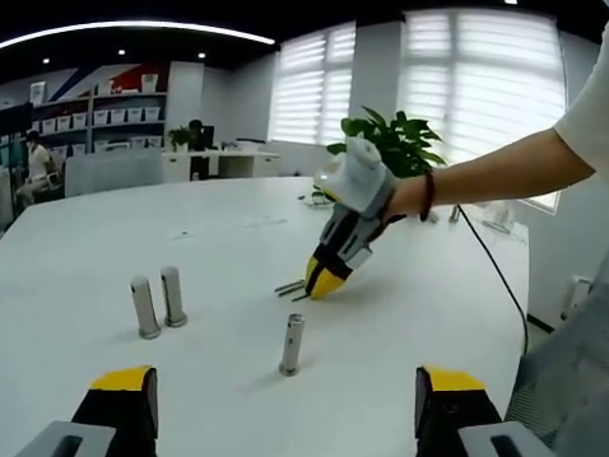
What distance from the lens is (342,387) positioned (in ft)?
0.693

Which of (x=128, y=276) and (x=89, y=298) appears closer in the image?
(x=89, y=298)

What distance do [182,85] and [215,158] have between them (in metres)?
1.961

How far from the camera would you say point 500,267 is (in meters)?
0.565

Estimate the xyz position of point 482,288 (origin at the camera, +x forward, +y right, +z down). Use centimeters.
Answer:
(43.9, 35.3, 10.8)

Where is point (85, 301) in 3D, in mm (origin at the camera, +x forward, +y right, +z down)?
(253, -280, 88)

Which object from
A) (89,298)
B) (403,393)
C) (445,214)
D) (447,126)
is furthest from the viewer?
(447,126)

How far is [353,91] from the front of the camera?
9.583 ft

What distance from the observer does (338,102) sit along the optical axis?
3212mm

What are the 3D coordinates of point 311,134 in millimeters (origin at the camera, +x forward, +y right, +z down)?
(3644, 114, -1330)

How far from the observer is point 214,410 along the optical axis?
0.168 metres

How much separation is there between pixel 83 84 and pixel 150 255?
5.598 m

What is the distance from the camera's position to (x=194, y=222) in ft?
1.908

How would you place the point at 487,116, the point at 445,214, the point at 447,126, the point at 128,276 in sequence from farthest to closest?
the point at 447,126, the point at 487,116, the point at 445,214, the point at 128,276

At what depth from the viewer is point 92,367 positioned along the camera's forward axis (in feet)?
0.552

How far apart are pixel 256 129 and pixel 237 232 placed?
4.512 meters

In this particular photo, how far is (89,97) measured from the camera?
3233 millimetres

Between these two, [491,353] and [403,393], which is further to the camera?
[491,353]

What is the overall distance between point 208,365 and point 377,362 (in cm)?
16.9

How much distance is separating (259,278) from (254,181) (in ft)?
2.827

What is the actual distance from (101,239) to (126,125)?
4.869 m

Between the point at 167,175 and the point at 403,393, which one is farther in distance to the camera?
the point at 167,175

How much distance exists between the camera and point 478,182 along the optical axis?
264 millimetres
